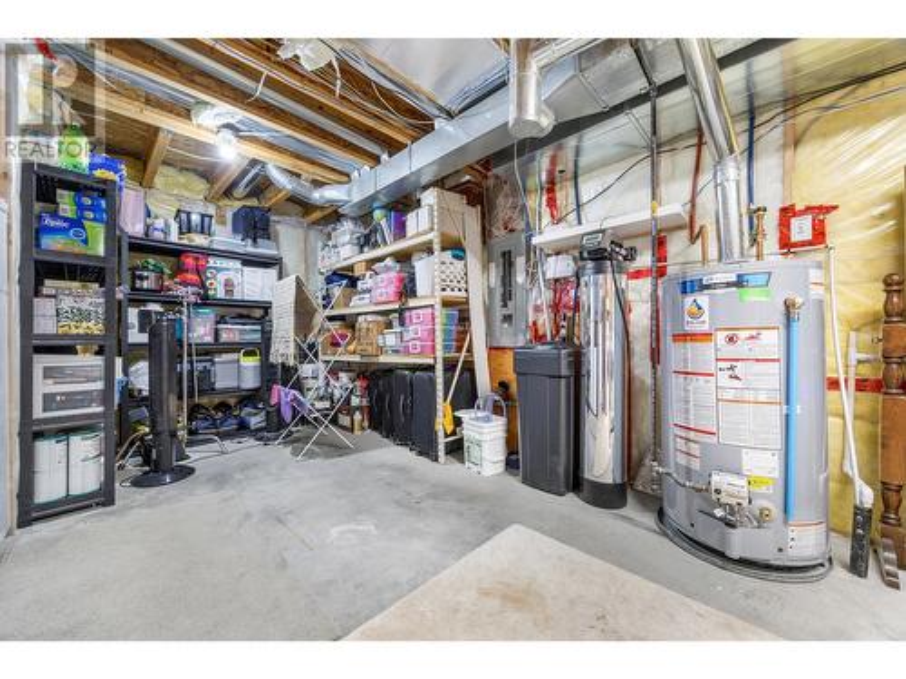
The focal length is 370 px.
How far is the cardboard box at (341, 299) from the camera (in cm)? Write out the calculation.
Edges: (327, 308), (355, 290)
True size ≈ 40.8 cm
Size in pixels = √((355 − 327)² + (308 − 290)²) = 33 px
Distance = focal length × true size ÷ size in pixels = 370 × 40.8 ÷ 33 = 457.5 cm
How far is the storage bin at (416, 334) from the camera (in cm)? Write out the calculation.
Edges: (402, 333), (434, 333)
True size ≈ 28.7 cm
Size in pixels = 434 − 402 = 32 px
Distance = focal length × true size ÷ size in pixels = 370 × 28.7 ÷ 32 = 331.8 cm
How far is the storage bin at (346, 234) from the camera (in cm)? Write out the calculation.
Edges: (330, 233), (363, 232)
True size ≈ 38.1 cm
Size in pixels = √((363 − 330)² + (233 − 232)²) = 33 px
Distance = focal length × true size ÷ size in pixels = 370 × 38.1 ÷ 33 = 427.2 cm
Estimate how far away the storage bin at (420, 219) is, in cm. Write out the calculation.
Edges: (420, 206), (420, 233)
True size ≈ 23.9 cm
Size in pixels = 233 − 206 = 27 px
Distance = focal length × true size ÷ size in pixels = 370 × 23.9 ÷ 27 = 327.5 cm
